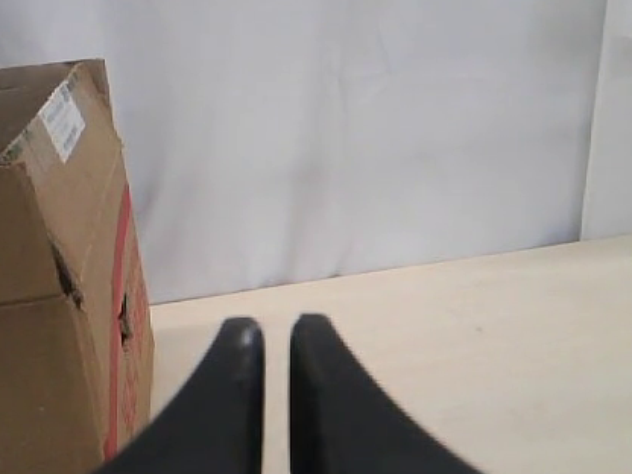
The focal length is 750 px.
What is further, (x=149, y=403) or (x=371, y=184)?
(x=371, y=184)

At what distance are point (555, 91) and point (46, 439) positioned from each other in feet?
1.705

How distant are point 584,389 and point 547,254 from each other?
8.59 inches

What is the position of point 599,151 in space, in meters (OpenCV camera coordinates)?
(0.255, -0.079, 0.705)

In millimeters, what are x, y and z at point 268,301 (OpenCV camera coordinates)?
(-43, 58, 678)

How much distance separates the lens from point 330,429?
8.3 cm

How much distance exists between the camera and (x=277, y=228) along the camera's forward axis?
679 mm

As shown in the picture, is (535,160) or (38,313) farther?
(535,160)

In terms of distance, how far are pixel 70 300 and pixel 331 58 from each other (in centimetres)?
36.9

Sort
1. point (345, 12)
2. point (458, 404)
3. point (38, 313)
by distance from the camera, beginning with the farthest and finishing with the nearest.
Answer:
point (345, 12) → point (458, 404) → point (38, 313)

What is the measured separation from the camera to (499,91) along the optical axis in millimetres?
664

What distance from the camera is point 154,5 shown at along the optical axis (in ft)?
1.885

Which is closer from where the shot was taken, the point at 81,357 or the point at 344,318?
the point at 81,357

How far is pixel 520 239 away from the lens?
2.396 feet

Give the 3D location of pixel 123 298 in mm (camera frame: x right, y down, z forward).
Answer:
(-120, 38, 460)

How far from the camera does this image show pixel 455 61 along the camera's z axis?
64.5cm

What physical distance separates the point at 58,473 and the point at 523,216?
1.648 feet

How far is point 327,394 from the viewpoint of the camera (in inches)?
3.58

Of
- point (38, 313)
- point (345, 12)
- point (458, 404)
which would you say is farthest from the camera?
point (345, 12)

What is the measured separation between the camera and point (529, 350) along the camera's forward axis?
0.572m

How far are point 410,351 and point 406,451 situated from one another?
1.679 feet

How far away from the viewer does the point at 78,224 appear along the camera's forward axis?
13.96 inches
